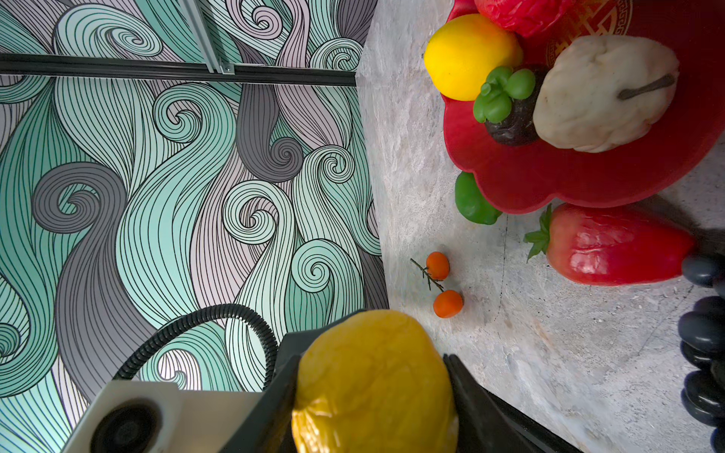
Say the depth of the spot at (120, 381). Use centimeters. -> 10.9
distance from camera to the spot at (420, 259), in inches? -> 19.7
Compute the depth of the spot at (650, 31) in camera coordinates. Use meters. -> 0.160
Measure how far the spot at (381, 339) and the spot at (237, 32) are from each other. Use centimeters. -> 79.1
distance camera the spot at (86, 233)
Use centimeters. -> 59.4
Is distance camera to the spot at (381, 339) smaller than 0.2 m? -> Yes.
